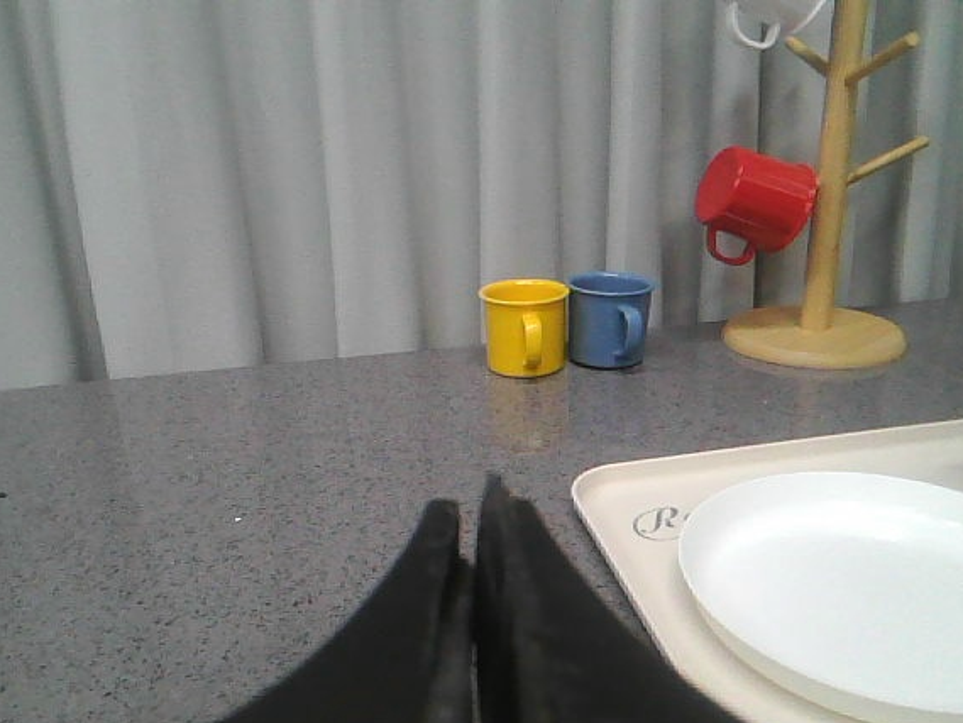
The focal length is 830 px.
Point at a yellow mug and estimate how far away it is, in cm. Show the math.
Location: (525, 309)
Edge pixels: (486, 328), (566, 328)
Size in pixels = 566 - 486 = 80 px
True size ~ 6.6 cm
Distance = focal length * true size / size in pixels = 830 * 6.6 / 80 = 68.5 cm
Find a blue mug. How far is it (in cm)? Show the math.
Location: (608, 300)
Edge pixels: (569, 320), (647, 320)
Size in pixels = 647 - 569 = 78 px
True size ~ 6.7 cm
Distance = focal length * true size / size in pixels = 830 * 6.7 / 78 = 71.3 cm
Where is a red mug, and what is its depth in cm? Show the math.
Location: (755, 195)
Edge pixels: (698, 195), (804, 224)
Size in pixels = sqrt((804 - 698)**2 + (224 - 195)**2) = 110 px
True size ~ 9.0 cm
Distance = focal length * true size / size in pixels = 830 * 9.0 / 110 = 67.9 cm
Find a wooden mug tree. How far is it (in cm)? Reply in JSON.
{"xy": [818, 334], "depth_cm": 73.2}
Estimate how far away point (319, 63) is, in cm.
68.1
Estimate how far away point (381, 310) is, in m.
0.757
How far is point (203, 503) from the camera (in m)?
0.510
